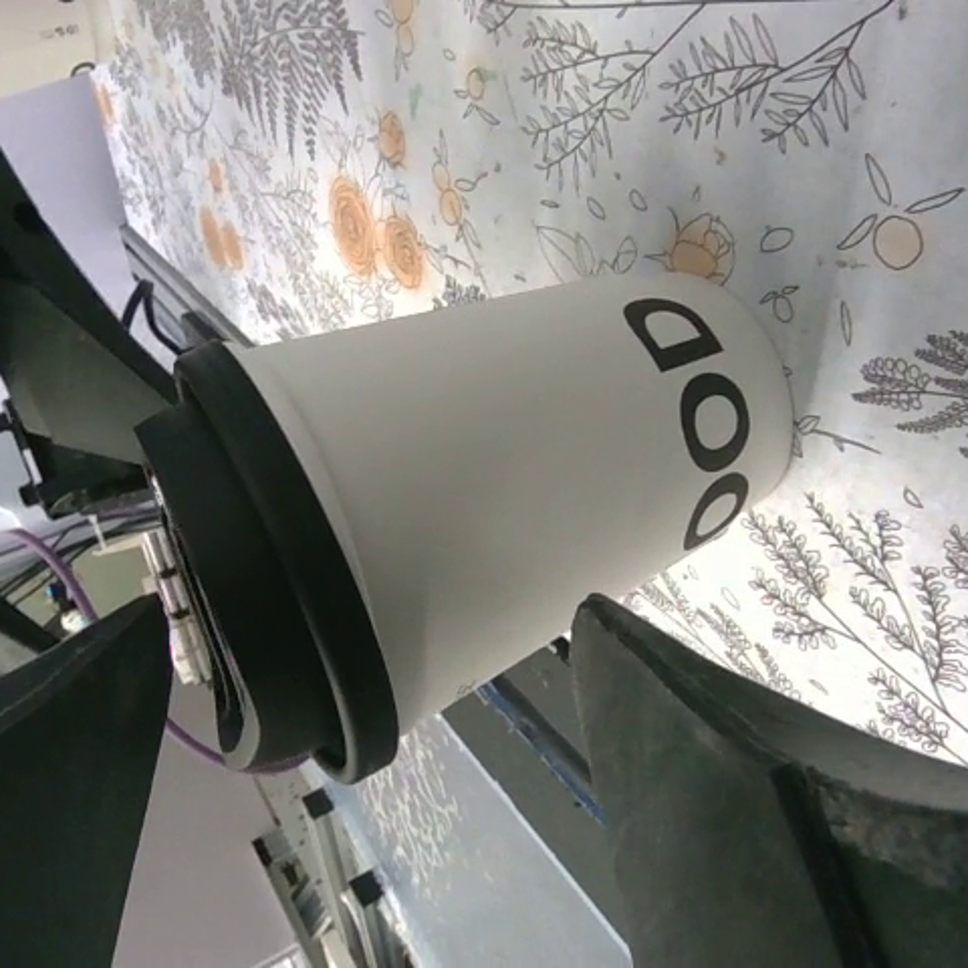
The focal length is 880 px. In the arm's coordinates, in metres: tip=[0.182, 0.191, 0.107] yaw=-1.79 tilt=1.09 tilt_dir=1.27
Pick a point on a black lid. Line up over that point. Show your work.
Black lid: pixel (281, 610)
Going straight down, the gripper lands at: (672, 471)
Offset right in the picture ≈ 0.003 m
Offset up in the picture ≈ 0.011 m (as if seen from straight overhead; perspective puts the point's pixel below the landing spot)
Picture right, in the arm's axes = (cos(yaw), sin(yaw)) = (cos(-1.79), sin(-1.79)) = (-0.217, -0.976)
Picture up, in the arm's axes = (-sin(yaw), cos(yaw)) = (0.976, -0.217)
Move = offset right · picture right + offset up · picture up = 0.003 · (-0.217, -0.976) + 0.011 · (0.976, -0.217) = (0.010, -0.005) m
Target = tip + move = (0.182, 0.191) + (0.010, -0.005) = (0.192, 0.186) m
Length of the move = √(0.010² + (-0.005)²) = 0.011 m
Lined up to begin with (within 0.02 m)? 0.011 < 0.02, so yes
